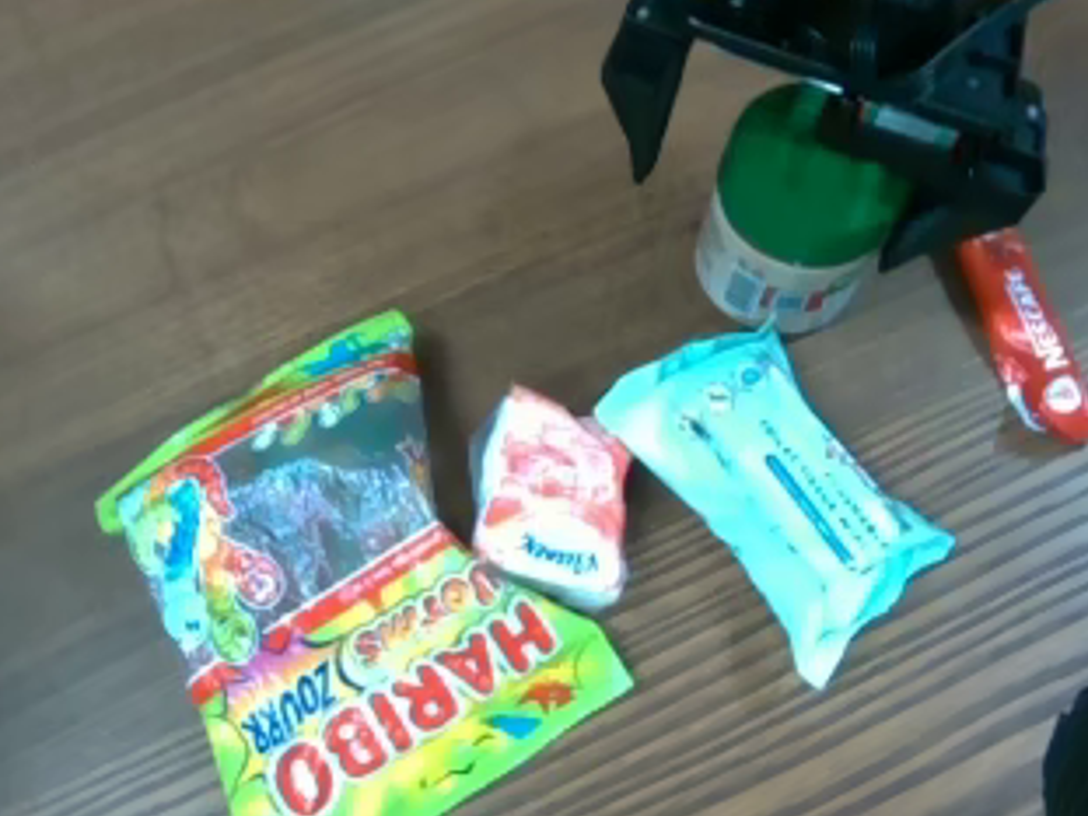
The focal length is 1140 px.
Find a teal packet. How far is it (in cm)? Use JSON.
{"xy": [708, 415], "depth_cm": 41.1}
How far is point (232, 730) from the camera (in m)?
0.379
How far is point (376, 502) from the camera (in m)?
0.400
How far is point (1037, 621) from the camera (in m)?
0.415
